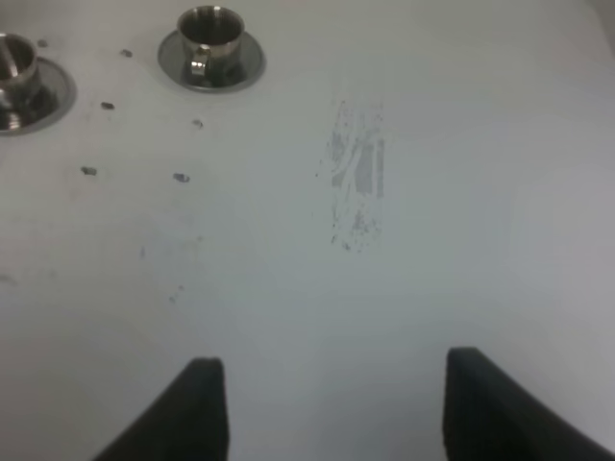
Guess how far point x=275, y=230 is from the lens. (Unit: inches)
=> roughly 18.1 in
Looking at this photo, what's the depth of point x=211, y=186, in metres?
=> roughly 0.482 m
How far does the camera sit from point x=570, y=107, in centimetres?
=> roughly 58.3 cm
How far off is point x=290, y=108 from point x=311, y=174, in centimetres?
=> roughly 8.5 cm
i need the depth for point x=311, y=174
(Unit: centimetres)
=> roughly 50.0 cm
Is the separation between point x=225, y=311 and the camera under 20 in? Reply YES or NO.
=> YES
